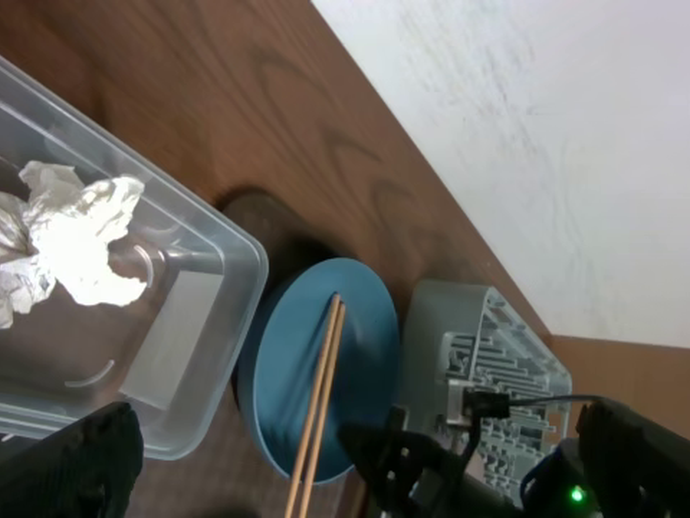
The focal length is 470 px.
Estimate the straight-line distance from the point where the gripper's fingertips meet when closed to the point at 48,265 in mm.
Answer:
208

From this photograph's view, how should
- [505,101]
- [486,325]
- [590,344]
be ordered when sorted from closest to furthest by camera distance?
[505,101]
[486,325]
[590,344]

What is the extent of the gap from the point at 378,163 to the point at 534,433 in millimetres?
644

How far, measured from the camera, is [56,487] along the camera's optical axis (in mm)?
71

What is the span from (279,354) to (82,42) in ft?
0.931

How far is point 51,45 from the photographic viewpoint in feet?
0.951

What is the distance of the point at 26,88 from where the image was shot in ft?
0.649

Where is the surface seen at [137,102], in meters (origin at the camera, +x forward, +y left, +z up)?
(0.332, 0.147, 0.110)

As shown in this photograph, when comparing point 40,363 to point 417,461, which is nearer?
point 40,363

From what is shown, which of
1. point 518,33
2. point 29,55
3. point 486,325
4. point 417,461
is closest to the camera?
point 29,55

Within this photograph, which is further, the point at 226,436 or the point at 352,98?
the point at 352,98

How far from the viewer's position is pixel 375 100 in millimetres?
556

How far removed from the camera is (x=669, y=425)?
91.6 centimetres

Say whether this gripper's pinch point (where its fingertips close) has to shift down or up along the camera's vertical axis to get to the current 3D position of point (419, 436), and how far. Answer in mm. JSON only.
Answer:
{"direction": "down", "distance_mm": 112}

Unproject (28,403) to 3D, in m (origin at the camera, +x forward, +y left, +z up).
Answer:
(0.280, 0.188, -0.086)

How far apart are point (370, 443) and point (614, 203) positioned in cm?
46.5

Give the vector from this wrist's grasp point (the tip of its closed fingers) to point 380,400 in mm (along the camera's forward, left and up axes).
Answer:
(401, -36, -117)

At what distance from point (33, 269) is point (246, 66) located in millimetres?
247

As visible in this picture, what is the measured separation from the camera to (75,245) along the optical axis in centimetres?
23.4

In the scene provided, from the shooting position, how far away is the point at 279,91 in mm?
436

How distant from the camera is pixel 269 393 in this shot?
42.4cm

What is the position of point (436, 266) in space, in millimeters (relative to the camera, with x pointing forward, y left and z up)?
(677, -133, -12)

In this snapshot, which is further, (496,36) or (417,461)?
(496,36)

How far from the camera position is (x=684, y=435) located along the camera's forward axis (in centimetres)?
89.5

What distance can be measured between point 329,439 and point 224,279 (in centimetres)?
23.6

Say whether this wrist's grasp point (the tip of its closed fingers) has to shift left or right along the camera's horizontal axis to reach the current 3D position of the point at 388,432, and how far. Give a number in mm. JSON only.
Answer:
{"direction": "right", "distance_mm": 36}

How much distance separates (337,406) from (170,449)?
0.261 metres
